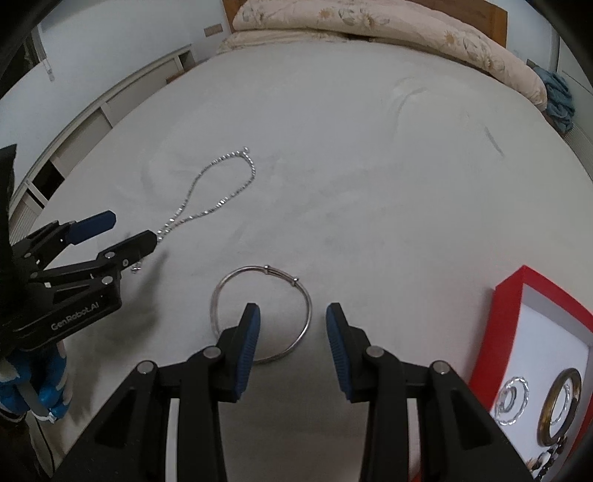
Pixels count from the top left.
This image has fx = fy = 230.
How far from the camera would you say the spot at <303, 146> is? Use inches. Roughly is fine. Just the number.
9
How far from the camera would you say the spot at <137, 286> is? Use inches. Roughly is fine. Just the number.
7
How far from the camera would you say the spot at <229, 69> is? Use inches. Roughly is fine. Just the number.
21
